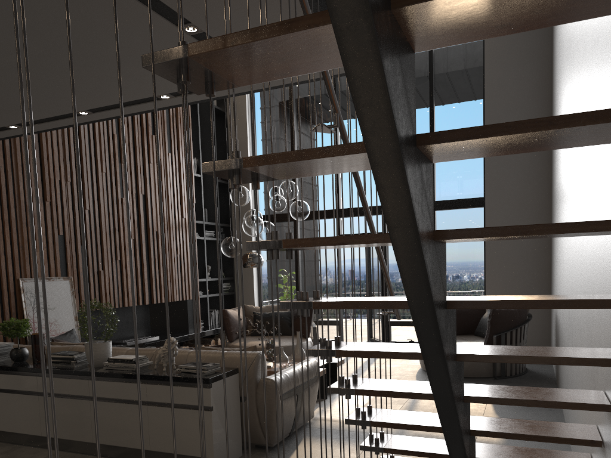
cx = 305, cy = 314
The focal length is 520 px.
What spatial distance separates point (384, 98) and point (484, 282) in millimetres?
8111

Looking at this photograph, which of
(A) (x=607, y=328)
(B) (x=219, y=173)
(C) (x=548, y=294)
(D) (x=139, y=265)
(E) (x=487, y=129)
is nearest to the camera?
(E) (x=487, y=129)

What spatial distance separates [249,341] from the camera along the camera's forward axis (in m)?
7.72

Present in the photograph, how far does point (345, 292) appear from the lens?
2.46 metres

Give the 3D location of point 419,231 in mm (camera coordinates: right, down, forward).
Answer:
(290, -211, 1327)

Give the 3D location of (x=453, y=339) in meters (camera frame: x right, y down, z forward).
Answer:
(0.54, 0.09, 1.91)

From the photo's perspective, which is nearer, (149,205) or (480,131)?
(480,131)

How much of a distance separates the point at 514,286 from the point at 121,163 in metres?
6.20

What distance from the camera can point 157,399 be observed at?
3.90m

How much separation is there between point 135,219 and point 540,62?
6477 mm

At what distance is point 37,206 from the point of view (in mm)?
980

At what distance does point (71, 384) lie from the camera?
4242mm

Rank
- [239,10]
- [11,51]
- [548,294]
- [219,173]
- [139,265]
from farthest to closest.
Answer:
[548,294] → [139,265] → [11,51] → [239,10] → [219,173]

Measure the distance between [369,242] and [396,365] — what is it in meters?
6.21

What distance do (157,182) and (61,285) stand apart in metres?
2.43

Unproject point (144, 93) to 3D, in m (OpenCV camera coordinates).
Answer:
(-1.07, -1.46, 3.47)

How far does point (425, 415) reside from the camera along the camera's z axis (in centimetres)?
274

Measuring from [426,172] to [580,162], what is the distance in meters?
2.43

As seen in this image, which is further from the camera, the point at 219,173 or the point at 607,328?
the point at 607,328

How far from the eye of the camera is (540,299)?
1.65 meters

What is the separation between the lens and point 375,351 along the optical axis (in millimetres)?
2126

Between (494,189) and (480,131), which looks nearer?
(480,131)

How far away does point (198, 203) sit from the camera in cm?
934
